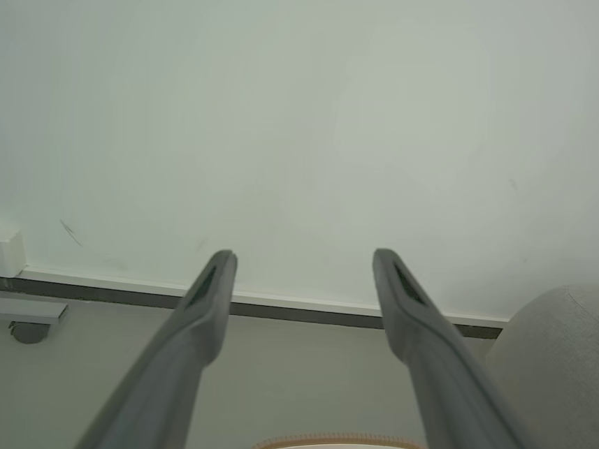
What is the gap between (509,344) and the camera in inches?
24.25

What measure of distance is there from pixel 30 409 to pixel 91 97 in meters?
0.540

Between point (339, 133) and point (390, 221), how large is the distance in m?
0.226

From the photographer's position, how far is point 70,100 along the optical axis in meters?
0.590

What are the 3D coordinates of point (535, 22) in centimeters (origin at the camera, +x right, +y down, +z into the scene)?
(40.9, -35.2, 58.4)

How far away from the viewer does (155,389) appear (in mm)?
64

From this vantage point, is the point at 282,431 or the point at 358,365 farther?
the point at 358,365

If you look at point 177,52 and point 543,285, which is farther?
point 543,285

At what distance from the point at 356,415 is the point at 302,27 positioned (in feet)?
2.324

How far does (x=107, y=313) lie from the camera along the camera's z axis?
74.9 centimetres

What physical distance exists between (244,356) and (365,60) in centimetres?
62.6

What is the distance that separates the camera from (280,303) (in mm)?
805

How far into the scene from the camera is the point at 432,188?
0.713 metres

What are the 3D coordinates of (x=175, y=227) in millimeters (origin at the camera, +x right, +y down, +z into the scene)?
(-258, 6, 710)

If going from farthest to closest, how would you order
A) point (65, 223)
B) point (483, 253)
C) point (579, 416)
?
point (483, 253) > point (65, 223) > point (579, 416)

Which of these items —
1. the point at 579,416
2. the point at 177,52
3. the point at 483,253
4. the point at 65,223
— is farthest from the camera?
the point at 483,253

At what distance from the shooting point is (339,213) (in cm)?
72.4

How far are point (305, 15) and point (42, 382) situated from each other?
2.558 feet

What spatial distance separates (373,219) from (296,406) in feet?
1.333

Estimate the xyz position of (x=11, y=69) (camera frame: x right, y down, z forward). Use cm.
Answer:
(-49.1, -26.6, 56.1)

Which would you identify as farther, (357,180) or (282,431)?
(357,180)

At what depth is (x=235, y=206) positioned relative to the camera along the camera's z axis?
0.700 metres

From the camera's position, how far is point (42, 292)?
2.407 ft
